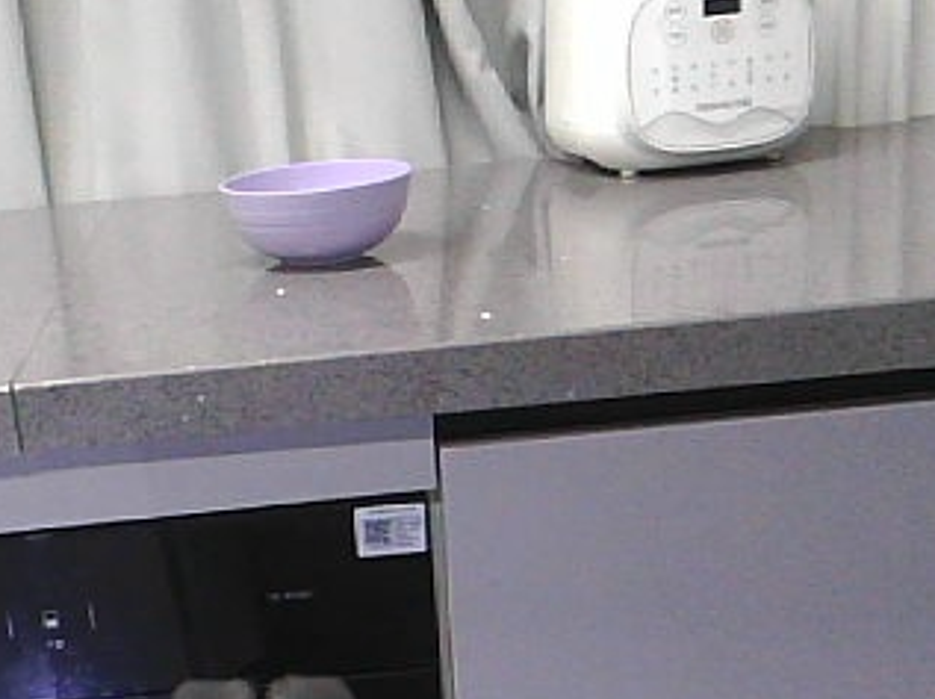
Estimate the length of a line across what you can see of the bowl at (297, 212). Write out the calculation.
Actual span ≈ 11.5 cm
Endpoints: (231, 212), (402, 212)
Apparent span = 402 - 231 = 171 px
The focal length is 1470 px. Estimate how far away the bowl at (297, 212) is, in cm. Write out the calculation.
Distance from the camera = focal length × actual span / apparent span = 1470 × 11.5 / 171 = 98.9 cm
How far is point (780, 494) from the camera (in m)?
0.834
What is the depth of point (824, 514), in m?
0.838
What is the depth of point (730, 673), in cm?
87.1
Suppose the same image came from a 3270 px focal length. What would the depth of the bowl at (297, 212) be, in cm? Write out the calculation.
Distance from the camera = focal length × actual span / apparent span = 3270 × 11.5 / 171 = 219.9 cm
